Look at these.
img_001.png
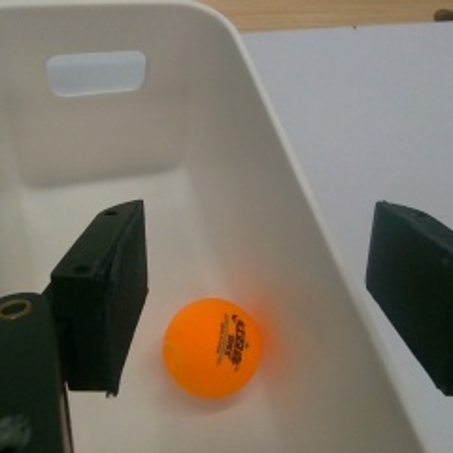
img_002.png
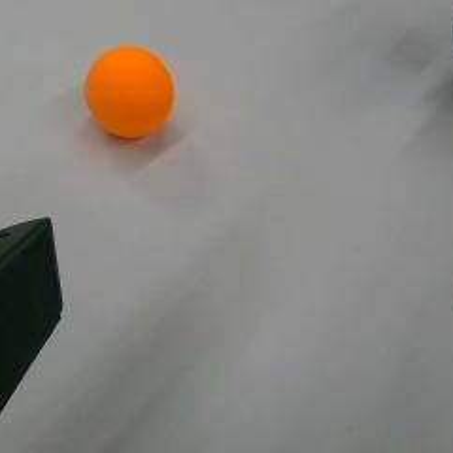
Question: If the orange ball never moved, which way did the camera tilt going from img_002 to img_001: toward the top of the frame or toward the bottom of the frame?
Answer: toward the top of the frame

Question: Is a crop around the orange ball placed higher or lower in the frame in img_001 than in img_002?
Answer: lower

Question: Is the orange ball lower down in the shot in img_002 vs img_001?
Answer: no

